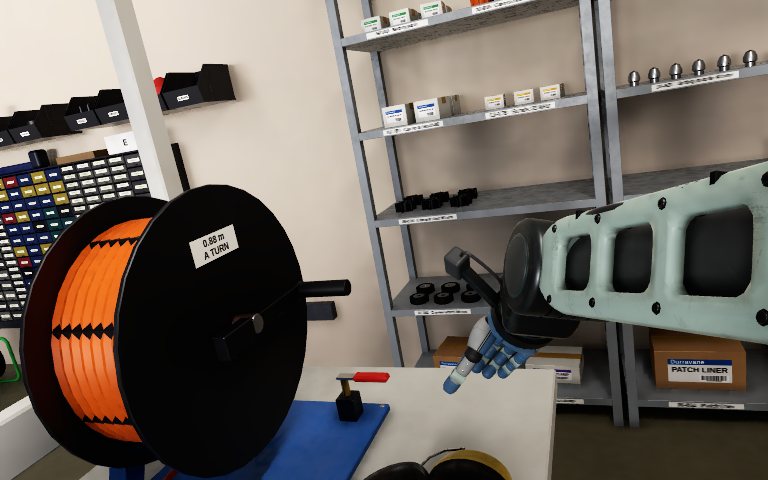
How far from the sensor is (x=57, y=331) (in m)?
0.548

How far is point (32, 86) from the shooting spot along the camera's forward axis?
3145 mm

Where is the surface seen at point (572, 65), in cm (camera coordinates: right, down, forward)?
(76.9, -71.2, 213.8)

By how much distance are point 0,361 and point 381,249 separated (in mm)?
2979

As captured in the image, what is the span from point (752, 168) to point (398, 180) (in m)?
2.308

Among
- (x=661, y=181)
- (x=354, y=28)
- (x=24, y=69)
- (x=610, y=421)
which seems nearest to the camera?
(x=661, y=181)

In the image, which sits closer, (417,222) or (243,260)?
(243,260)

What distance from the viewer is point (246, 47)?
8.539 feet

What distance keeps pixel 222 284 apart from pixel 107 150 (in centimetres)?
284.4

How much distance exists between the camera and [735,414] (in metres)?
2.008

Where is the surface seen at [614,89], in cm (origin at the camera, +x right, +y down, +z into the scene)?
(76.3, -49.8, 173.5)

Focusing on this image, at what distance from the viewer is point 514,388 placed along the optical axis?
0.846 m

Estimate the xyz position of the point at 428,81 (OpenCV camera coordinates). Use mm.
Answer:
(200, -711, 2351)

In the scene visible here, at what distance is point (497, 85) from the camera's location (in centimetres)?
225.7

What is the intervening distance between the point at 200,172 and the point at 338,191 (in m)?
0.838

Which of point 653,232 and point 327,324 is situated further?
point 327,324

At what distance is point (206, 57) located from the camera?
269.4 centimetres

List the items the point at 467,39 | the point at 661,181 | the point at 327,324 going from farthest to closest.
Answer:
the point at 327,324, the point at 467,39, the point at 661,181

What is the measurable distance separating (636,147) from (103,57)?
2775 mm

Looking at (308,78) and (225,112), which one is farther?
(225,112)

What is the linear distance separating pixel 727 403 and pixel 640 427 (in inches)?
12.35

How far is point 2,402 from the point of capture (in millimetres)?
3335

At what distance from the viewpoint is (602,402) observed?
2.057 metres
